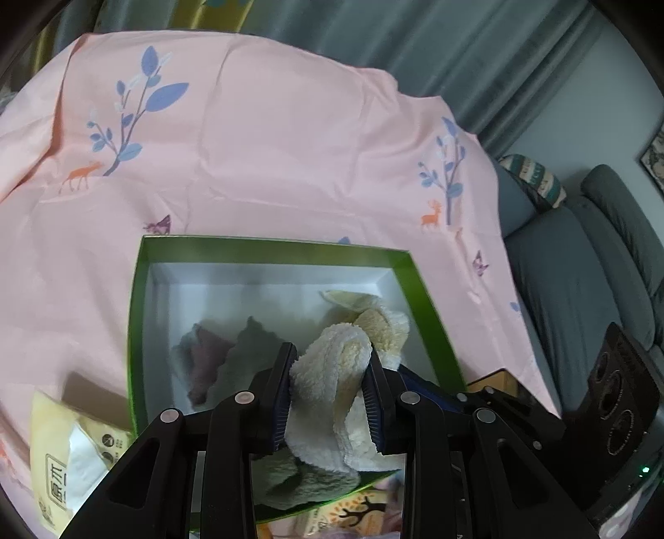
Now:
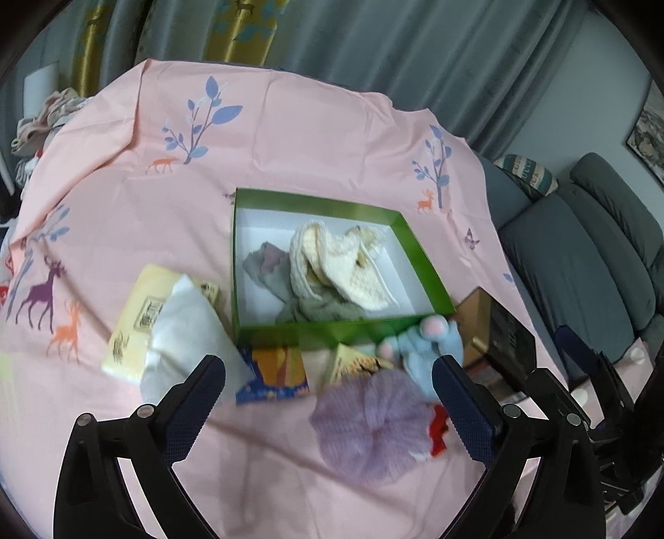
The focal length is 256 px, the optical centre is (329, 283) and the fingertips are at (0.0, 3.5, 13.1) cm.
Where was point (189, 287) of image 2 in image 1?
[86, 446]
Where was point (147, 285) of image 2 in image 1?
[42, 433]
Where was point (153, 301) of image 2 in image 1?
[54, 463]
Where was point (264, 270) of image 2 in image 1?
[197, 384]
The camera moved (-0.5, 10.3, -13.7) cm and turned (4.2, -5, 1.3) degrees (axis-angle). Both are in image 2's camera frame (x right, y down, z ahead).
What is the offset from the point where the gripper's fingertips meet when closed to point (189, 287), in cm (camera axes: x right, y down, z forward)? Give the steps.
Match in image 1: (86, 446)
Lens distortion: too large to triangulate
Depth: about 21.5 cm
Right of the camera: about -13.2 cm
Down from the camera: about 0.4 cm
Offset = (right, down, depth) - fingertips = (-13.2, 0.4, 21.5) - (0.0, 3.5, 13.1) = (-13.2, -3.1, 8.4) cm
If I closed now, would that point be between the fingertips? no
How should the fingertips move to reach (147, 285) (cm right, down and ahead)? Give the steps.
Match in image 1: (42, 433)
Lens distortion: too large to triangulate
Depth: about 20.1 cm
Right of the camera: about -17.5 cm
Down from the camera: about 0.2 cm
Offset = (right, down, depth) - fingertips = (-17.5, 0.2, 20.1) - (0.0, 3.5, 13.1) = (-17.5, -3.3, 7.0) cm
If I closed now, would that point be between the fingertips? no
